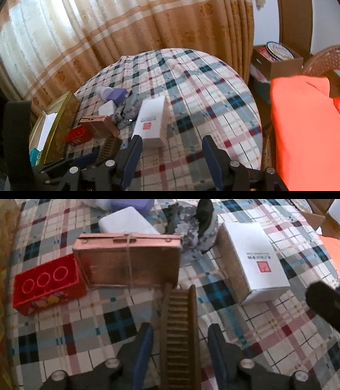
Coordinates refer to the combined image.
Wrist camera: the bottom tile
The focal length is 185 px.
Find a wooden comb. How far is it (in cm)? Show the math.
Position in the image: (182, 348)
Edge pixels: (159, 352), (199, 350)
Span in the image = sqrt((199 - 159)^2 + (352 - 350)^2) = 40 px
Actual span: about 2.4 cm
Depth = focal length * actual span / span in the image = 185 * 2.4 / 40 = 11.1 cm
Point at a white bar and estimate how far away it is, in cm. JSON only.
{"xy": [128, 222], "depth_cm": 15.4}
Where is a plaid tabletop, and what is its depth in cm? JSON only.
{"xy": [260, 333], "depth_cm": 13.4}
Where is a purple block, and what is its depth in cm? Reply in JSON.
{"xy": [133, 200], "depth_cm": 17.7}
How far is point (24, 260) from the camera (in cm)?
14.4
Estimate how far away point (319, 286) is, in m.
0.089
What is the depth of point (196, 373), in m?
0.095
